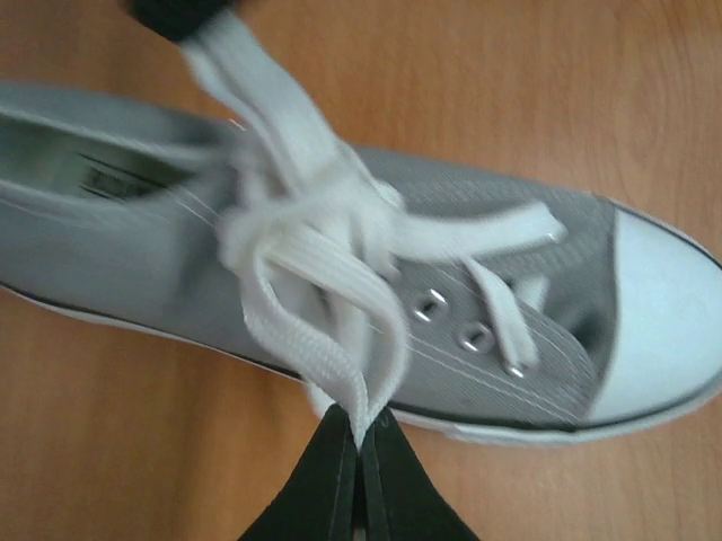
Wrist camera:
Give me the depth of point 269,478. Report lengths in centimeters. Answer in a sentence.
The range from the camera to point 269,478 is 15.1 cm.
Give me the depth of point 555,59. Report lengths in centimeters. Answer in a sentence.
The range from the camera to point 555,59 is 19.3 cm.
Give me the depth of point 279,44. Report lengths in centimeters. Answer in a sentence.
The range from the camera to point 279,44 is 17.7 cm.
